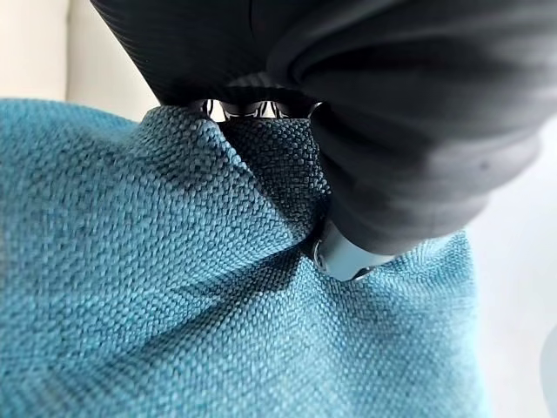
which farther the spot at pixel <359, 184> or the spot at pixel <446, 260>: spot at pixel <446, 260>
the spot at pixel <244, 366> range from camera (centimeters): 7.5
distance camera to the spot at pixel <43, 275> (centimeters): 6.3
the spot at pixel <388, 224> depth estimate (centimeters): 6.9
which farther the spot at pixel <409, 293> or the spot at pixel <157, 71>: spot at pixel <409, 293>
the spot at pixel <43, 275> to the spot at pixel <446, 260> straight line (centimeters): 12.7
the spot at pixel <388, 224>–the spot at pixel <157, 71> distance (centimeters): 7.1
